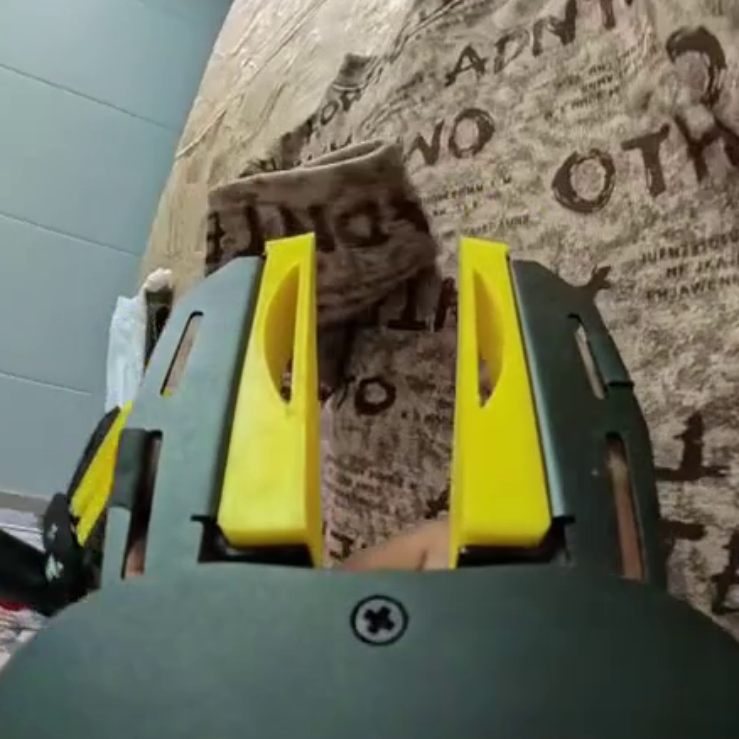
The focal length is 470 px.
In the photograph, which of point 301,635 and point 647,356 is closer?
point 301,635

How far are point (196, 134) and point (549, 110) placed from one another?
1300mm

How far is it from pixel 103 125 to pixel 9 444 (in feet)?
5.06

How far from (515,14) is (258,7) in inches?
45.70

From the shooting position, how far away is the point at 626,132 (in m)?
0.21

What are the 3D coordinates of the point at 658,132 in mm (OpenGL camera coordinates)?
(153, 117, -195)

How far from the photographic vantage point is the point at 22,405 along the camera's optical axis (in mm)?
1784

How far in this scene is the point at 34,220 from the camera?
172.7cm

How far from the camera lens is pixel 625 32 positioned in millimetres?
212

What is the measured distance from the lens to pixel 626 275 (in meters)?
0.21

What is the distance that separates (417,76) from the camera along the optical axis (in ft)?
1.18

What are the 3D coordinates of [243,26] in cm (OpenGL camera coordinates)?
(-40.3, 101.9, -114.2)

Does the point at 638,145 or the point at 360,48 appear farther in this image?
the point at 360,48

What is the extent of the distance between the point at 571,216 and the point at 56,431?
7.492 ft

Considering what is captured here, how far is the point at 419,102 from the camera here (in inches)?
14.16

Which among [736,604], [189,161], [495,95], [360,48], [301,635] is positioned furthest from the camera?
[189,161]

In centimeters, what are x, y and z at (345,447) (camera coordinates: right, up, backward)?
(-2.0, -6.4, -38.3)

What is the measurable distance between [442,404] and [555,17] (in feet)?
0.94

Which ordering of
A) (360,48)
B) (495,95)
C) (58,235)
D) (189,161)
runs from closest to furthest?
(495,95) → (360,48) → (189,161) → (58,235)

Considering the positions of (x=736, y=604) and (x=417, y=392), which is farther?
(x=417, y=392)

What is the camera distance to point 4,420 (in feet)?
5.69

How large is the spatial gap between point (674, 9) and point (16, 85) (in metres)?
2.51

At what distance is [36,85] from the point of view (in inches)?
62.67
